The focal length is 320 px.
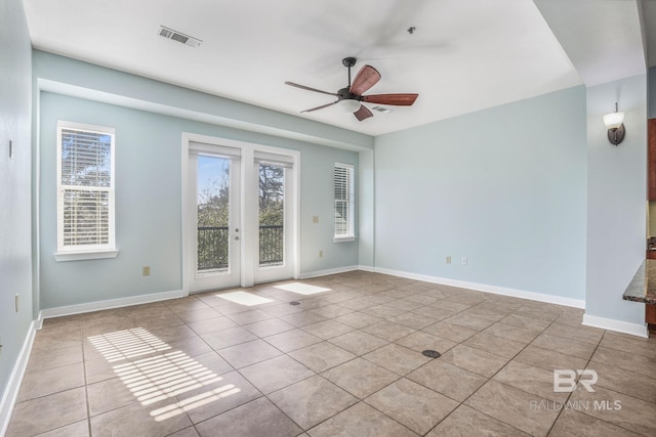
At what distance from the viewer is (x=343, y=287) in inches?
211

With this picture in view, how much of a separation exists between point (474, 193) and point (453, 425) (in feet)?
13.1

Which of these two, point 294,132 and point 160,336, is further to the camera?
point 294,132

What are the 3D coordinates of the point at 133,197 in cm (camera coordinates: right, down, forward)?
(-258, -29, 422)

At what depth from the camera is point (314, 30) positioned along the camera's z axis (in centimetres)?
288

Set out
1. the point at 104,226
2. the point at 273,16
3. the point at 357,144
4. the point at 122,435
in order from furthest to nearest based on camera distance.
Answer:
the point at 357,144
the point at 104,226
the point at 273,16
the point at 122,435

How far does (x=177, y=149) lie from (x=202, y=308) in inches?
89.6

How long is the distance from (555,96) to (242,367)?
495 centimetres

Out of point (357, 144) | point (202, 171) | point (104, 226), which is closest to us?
point (104, 226)

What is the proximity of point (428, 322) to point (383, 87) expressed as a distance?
9.62 ft

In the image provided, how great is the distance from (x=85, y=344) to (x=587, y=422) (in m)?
3.93

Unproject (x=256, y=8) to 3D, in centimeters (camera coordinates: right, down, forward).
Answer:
(-58, -171, 259)

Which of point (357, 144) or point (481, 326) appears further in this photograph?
point (357, 144)

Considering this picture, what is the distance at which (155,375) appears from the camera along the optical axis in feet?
7.91

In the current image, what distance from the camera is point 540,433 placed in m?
1.75

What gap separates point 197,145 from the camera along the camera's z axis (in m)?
4.82

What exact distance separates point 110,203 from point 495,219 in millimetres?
5409

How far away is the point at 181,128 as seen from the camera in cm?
463

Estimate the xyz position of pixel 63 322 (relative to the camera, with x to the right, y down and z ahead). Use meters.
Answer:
(-2.94, 1.16, 3.53)

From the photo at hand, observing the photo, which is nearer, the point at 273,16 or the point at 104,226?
the point at 273,16

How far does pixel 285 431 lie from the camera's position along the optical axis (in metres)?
1.76

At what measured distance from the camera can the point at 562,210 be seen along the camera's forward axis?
13.8 feet

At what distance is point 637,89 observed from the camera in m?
3.19
